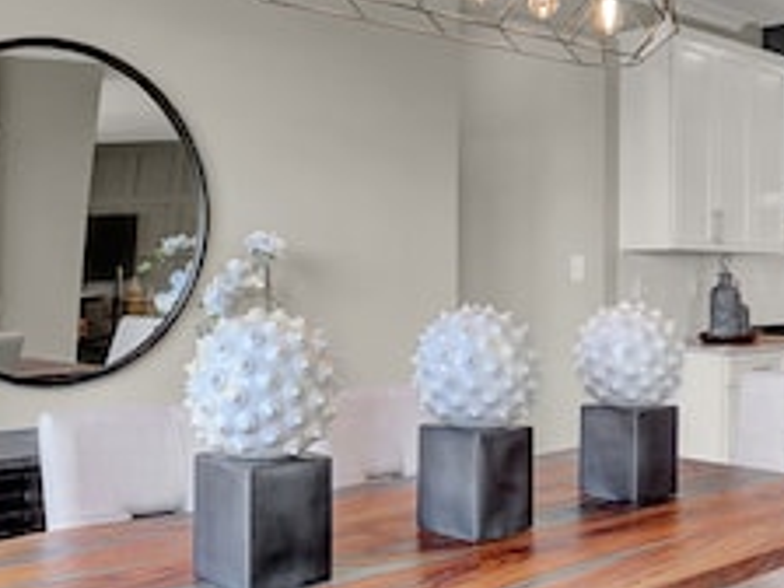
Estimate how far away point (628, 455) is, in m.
2.188
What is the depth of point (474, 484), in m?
1.878
